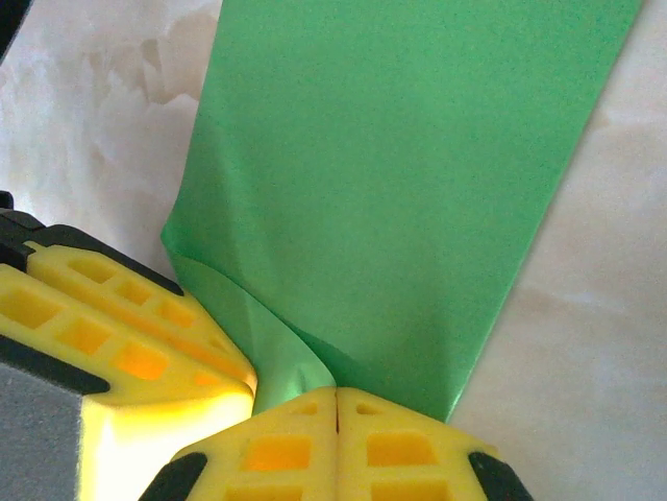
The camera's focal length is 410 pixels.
What's the z-distance of pixel (56,208) from the camera?
a: 38.7 cm
b: 8.2 cm
c: 84.1 cm
d: 17.8 cm
Answer:
d
Which is the more distant of pixel (337,458) and pixel (119,193)?
a: pixel (119,193)
b: pixel (337,458)
Answer:
a
Say which is nearer to the lens: pixel (362,295) or pixel (482,474).
a: pixel (362,295)
b: pixel (482,474)
Answer:
b
